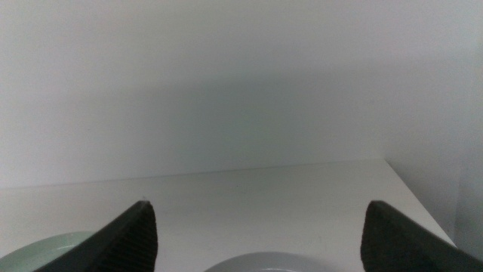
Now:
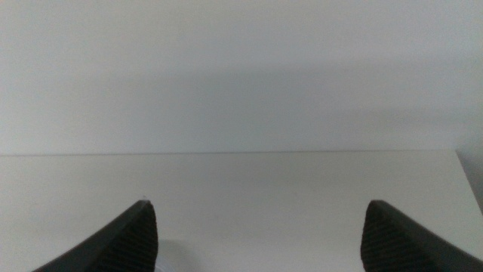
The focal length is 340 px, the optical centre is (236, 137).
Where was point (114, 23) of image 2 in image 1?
[85, 40]
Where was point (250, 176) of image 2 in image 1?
[197, 186]
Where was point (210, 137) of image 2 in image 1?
[161, 155]
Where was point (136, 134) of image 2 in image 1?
[90, 154]
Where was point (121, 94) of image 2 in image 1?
[81, 110]
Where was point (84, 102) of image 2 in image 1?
[46, 119]
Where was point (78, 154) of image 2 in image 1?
[28, 183]
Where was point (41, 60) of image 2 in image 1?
[15, 76]
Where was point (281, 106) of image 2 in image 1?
[225, 118]
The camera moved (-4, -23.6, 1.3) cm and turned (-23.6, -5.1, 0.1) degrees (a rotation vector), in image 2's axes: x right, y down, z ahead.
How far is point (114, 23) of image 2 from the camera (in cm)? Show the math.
In image 1: (85, 40)
Lens distortion: small
With the camera's turn undone = (85, 40) rotated by (23.6, 5.1, -0.1) degrees = (89, -135)
Shift in y = -135 - 23 = -158 px
Pixels from centre = -135 - 137 = -272 px
Depth = (focal length * move down - pixels from centre * move ahead) / shift = (340 * (-23.6) - (-272) * 1.3) / (-158) = (-8024 - (-353.6)) / (-158) = -7670.4 / (-158) = 48.5 cm
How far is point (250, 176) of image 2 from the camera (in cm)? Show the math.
In image 1: (197, 186)
Lens distortion: small
With the camera's turn undone = (197, 186) rotated by (23.6, 5.1, -0.1) degrees = (227, 43)
Shift in y = 43 - 176 = -133 px
Pixels from centre = 43 - 137 = -94 px
Depth = (focal length * move down - pixels from centre * move ahead) / shift = (340 * (-23.6) - (-94) * 1.3) / (-133) = (-8024 - (-122.2)) / (-133) = -7901.8 / (-133) = 59.4 cm
